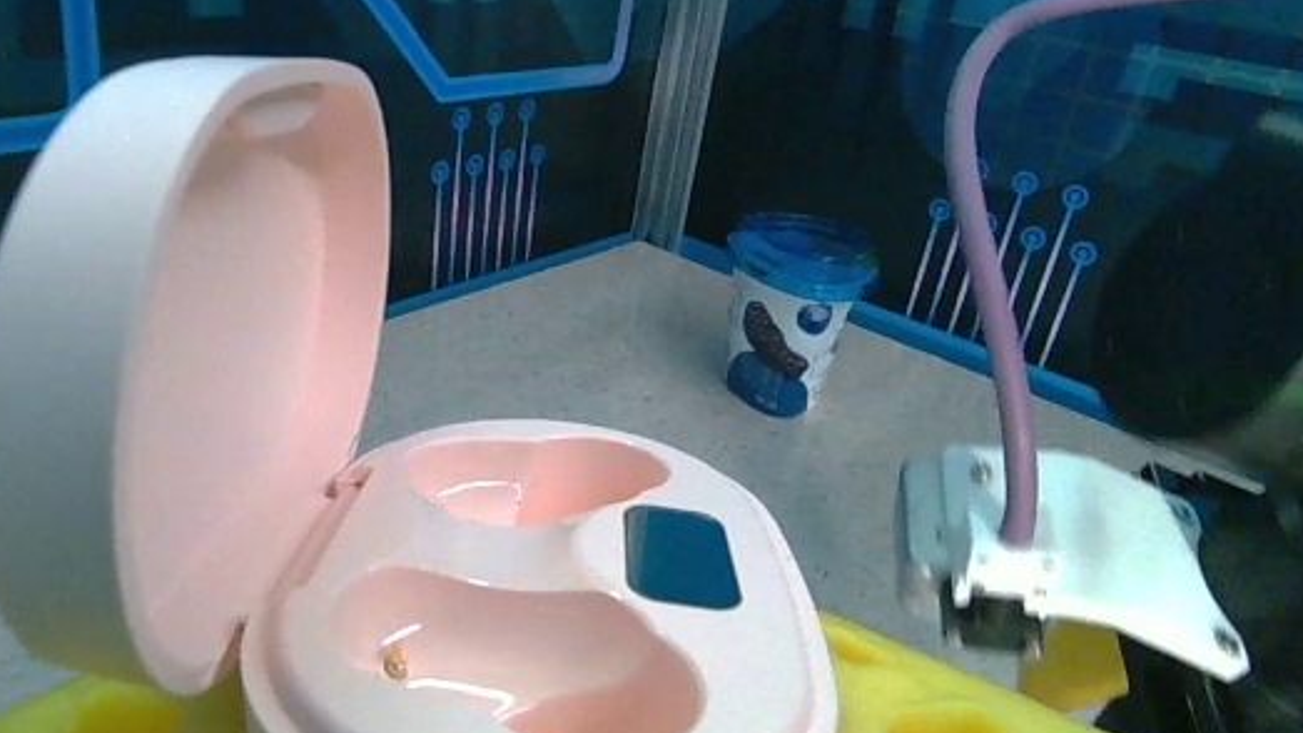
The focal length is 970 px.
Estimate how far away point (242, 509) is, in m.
0.075
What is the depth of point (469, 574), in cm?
6.9
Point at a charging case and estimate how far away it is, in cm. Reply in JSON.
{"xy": [524, 646], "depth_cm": 6.6}
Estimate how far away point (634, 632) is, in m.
0.065
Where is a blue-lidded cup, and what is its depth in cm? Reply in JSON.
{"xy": [803, 268], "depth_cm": 57.7}
